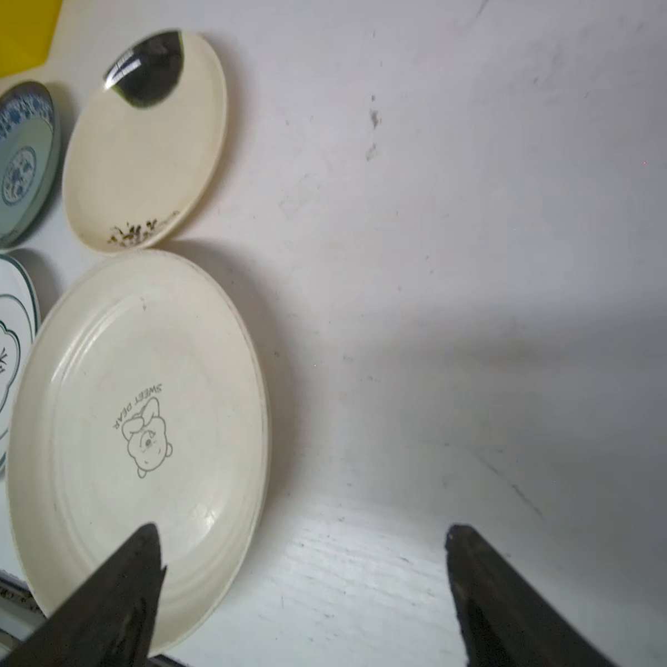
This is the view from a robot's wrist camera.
[request] Reading the photo right to left like a line of Arabic text, do you come to the teal plate @ 13,151 after or before the photo's centre?
[reply] After
[request] Does moving the teal plate @ 13,151 to the image centre require decreasing its x-coordinate?
[reply] No
